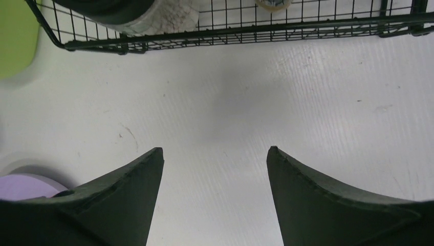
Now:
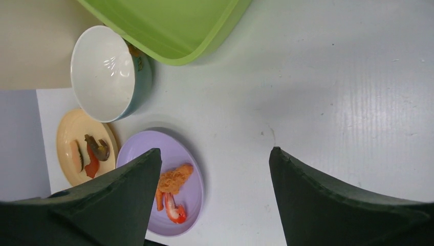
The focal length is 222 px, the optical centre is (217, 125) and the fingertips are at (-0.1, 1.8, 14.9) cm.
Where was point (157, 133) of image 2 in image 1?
[21, 176]
